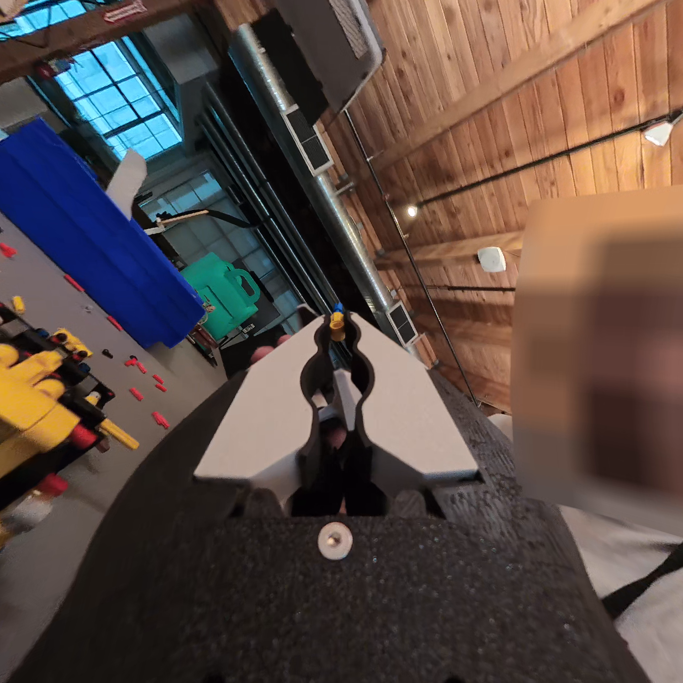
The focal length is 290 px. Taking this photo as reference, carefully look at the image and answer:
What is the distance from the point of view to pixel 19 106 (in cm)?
334.5

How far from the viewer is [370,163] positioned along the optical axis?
294.7 cm

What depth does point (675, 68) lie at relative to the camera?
154.4 cm

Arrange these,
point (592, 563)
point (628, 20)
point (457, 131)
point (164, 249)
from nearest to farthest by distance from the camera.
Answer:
point (592, 563) < point (628, 20) < point (457, 131) < point (164, 249)

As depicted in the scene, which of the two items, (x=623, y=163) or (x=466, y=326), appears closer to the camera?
(x=623, y=163)

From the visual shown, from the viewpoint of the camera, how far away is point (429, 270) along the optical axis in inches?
163.63

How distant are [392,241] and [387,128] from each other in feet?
4.97

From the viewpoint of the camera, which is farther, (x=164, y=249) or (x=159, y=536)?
(x=164, y=249)

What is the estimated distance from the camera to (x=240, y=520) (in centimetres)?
5.2

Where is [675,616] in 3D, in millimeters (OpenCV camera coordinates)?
(222, 183, 191)

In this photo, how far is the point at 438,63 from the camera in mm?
2404

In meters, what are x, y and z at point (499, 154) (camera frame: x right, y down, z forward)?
(1.377, -1.632, 2.502)

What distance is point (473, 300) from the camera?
3.84 metres

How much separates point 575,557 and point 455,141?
11.334 ft

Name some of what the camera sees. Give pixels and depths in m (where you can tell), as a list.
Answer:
- blue bin (92, 240): 0.368 m
- blue pin (339, 309)

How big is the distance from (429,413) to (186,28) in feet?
21.56

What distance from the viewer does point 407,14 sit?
234.4 centimetres

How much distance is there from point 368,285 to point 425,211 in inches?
46.55
